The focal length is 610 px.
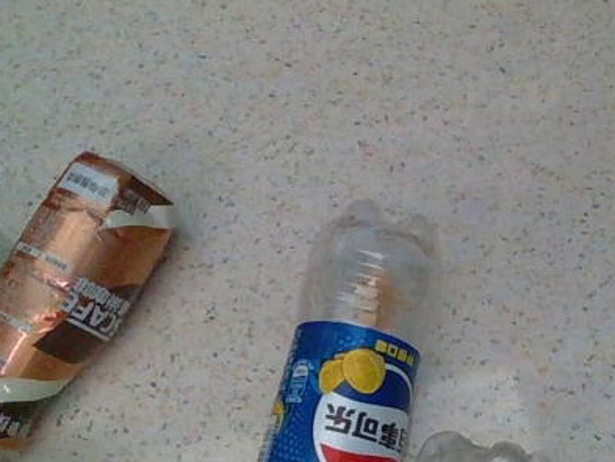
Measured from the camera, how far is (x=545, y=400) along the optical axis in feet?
0.904

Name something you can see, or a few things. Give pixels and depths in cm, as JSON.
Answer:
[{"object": "copper-labelled bottle", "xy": [71, 295], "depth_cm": 28.8}]

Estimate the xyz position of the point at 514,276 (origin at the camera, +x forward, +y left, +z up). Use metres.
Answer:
(0.309, -0.108, -0.024)

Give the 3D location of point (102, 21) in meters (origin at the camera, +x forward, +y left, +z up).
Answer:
(0.446, 0.138, 0.142)

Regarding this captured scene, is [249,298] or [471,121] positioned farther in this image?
[471,121]

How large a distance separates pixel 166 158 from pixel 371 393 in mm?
208

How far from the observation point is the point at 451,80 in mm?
379

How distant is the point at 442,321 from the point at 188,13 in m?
0.279

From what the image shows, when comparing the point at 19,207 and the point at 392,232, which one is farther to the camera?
the point at 19,207

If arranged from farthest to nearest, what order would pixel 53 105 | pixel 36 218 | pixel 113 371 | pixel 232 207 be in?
1. pixel 53 105
2. pixel 232 207
3. pixel 113 371
4. pixel 36 218

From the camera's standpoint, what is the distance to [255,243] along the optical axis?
0.342 meters

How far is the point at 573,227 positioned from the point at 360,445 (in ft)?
0.571

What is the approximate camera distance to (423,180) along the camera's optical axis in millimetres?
346

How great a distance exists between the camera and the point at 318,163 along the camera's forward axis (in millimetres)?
363

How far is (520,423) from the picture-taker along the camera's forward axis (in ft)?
0.893

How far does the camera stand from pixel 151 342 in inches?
12.68

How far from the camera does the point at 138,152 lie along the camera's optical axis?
38.5 centimetres

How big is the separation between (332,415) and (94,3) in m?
0.356
